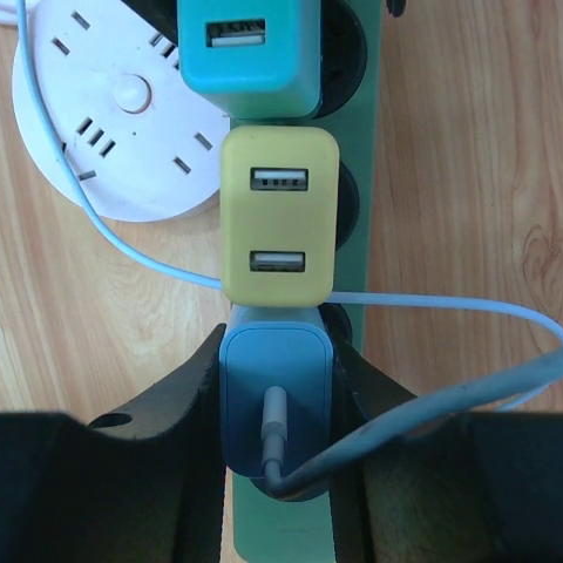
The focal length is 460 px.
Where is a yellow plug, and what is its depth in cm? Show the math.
Pixel: (279, 170)
Opposite edges: (279, 127), (279, 306)
Size in the image = 306 - 127 = 179 px
Real size ≈ 3.8 cm
Distance from the camera = focal length · real size / size in the image = 460 · 3.8 / 179 = 9.8 cm
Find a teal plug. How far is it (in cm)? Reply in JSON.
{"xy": [248, 52], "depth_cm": 8.8}
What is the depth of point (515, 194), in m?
0.20
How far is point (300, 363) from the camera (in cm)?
10.8
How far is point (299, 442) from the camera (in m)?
0.11
